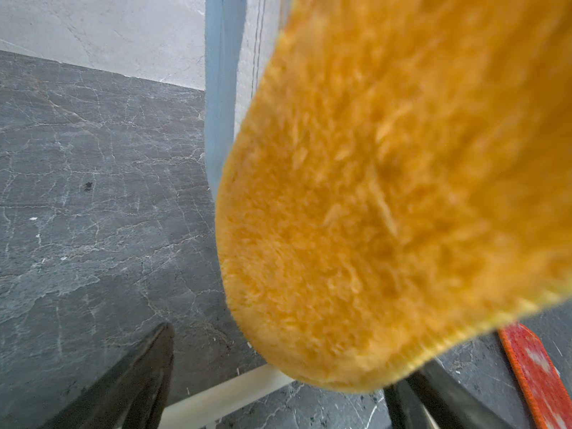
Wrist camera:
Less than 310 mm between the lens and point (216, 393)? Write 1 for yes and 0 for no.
1
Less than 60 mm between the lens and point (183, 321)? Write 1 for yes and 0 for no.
0
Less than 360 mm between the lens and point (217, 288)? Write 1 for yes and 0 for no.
1
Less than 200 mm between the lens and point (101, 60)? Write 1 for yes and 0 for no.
0
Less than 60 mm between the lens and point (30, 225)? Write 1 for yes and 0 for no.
0
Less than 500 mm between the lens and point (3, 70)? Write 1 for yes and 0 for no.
1
